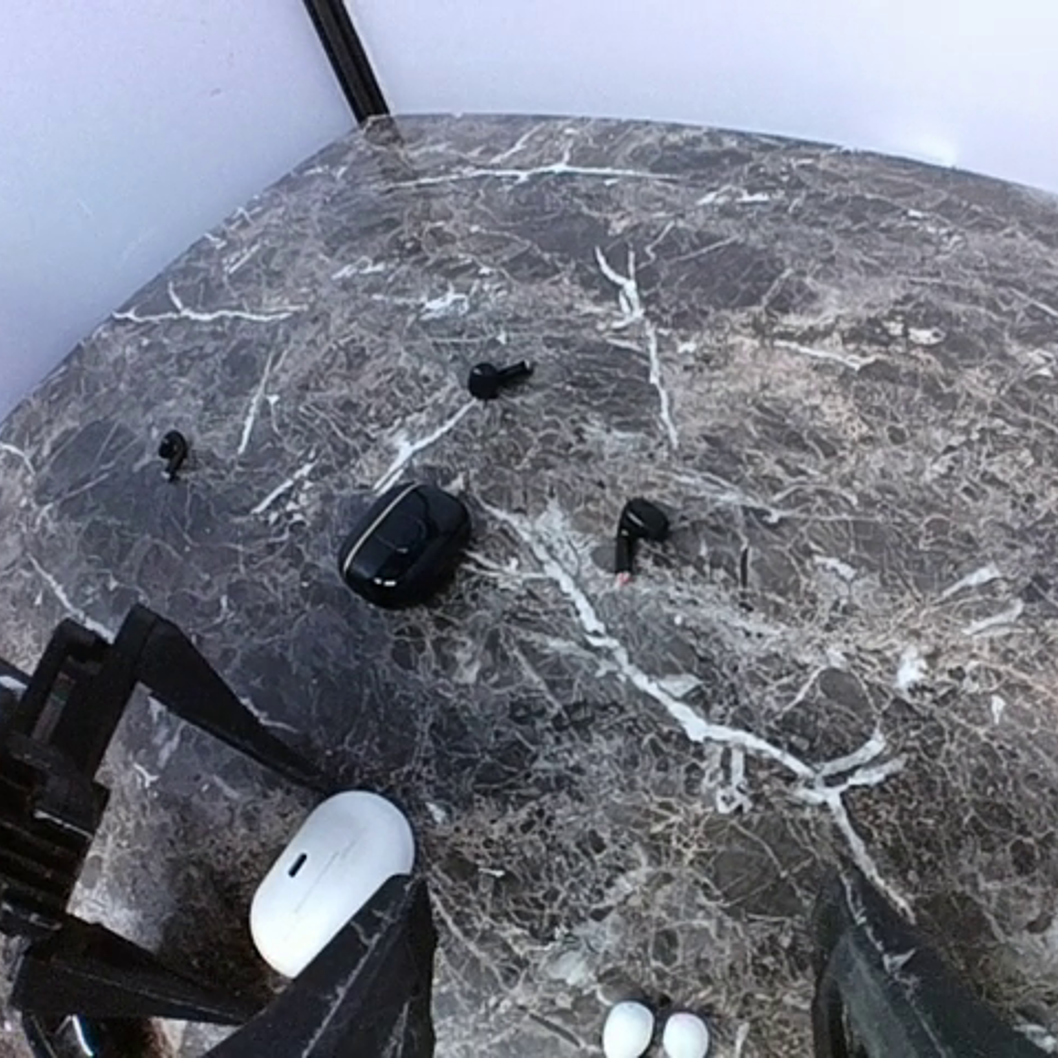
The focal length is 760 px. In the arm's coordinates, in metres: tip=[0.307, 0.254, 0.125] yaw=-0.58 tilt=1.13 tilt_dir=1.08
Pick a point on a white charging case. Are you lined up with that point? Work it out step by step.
White charging case: pixel (355, 843)
Going straight down, the gripper lands at: (710, 979)
Error right in the picture ≈ -0.103 m
Error up in the picture ≈ 0.038 m
Picture right, in the arm's axes = (cos(yaw), sin(yaw)) = (cos(-0.58), sin(-0.58)) = (0.836, -0.548)
Picture up, in the arm's axes = (-sin(yaw), cos(yaw)) = (0.548, 0.836)
Move = error right × picture right + error up × picture up = -0.103 × (0.836, -0.548) + 0.038 × (0.548, 0.836) = (-0.065, 0.088) m
Goal = tip + move = (0.307, 0.254) + (-0.065, 0.088) = (0.242, 0.342) m
Length of the move = √((-0.065)² + 0.088²) = 0.109 m
Lined up (within 0.02 m)? 0.109 ≥ 0.02, so no
